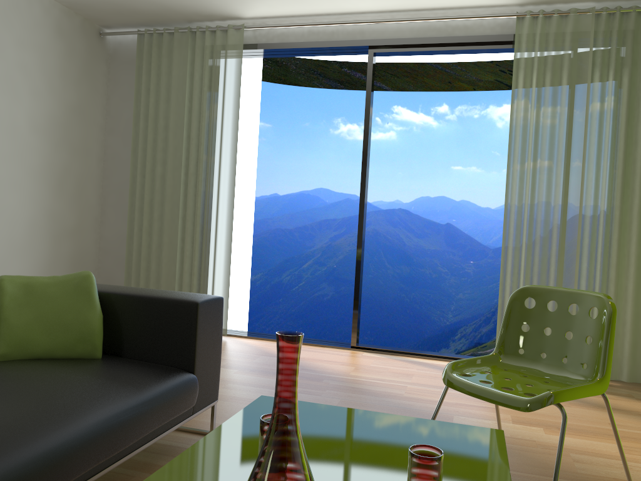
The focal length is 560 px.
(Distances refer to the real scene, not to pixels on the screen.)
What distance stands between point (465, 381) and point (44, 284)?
1.69 m

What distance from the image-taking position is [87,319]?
7.20ft

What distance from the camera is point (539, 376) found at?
2198mm

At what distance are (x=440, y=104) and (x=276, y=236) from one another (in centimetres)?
394

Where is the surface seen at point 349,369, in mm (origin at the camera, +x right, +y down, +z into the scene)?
(199, 885, 3799)

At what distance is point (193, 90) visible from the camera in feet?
15.3

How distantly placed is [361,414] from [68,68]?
4.08 meters

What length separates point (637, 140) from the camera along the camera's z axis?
3.80m

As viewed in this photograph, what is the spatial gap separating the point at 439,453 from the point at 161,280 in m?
3.89

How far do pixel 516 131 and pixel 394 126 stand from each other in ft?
21.8

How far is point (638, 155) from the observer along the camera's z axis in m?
3.79

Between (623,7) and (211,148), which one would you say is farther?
(211,148)

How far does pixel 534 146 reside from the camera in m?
3.96

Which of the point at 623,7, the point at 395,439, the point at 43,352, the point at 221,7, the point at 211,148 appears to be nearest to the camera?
the point at 395,439

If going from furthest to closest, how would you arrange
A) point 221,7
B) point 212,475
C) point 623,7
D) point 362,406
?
point 221,7 → point 623,7 → point 362,406 → point 212,475

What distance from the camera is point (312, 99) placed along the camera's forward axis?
10.6 metres

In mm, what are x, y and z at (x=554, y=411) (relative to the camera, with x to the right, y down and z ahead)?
(1315, 959, 3122)

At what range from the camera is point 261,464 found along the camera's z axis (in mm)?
956

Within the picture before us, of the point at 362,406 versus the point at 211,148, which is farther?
the point at 211,148

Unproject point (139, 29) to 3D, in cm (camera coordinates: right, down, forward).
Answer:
(-161, -188, 493)

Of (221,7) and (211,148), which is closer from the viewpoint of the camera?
(221,7)

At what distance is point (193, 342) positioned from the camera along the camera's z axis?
2.25 metres

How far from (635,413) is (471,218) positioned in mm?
7229
